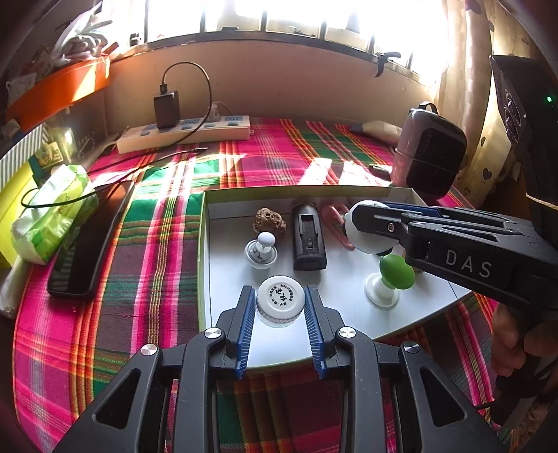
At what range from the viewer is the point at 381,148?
409 mm

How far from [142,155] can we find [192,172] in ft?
0.442

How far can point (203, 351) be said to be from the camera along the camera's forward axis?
67 millimetres

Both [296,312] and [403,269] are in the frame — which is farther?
[403,269]

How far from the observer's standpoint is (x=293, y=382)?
4.56 inches

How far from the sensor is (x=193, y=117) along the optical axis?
1.402ft

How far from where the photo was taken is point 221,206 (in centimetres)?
19.3

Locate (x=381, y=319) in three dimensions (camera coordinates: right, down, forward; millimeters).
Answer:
(83, 66, 149)

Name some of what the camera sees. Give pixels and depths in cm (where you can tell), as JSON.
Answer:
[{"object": "green-edged white box", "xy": [203, 223], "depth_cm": 16.2}, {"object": "black case", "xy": [308, 240], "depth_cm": 17.1}, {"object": "black phone", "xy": [91, 240]}, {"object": "white stopper", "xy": [261, 251], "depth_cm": 15.8}, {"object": "small white round jar", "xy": [279, 304], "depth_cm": 10.9}, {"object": "charger", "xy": [167, 110], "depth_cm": 28.8}]

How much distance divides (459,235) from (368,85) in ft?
1.875

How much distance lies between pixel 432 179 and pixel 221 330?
1.071 ft

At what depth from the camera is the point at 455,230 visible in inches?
2.55

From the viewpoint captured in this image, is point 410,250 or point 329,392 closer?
point 410,250

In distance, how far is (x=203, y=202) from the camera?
0.167 meters

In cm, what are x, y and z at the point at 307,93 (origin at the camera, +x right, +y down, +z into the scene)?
(7.0, -35.0, 43.6)

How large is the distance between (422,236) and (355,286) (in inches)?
4.36

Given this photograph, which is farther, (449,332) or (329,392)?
(449,332)

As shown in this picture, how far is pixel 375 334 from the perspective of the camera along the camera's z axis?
141 millimetres
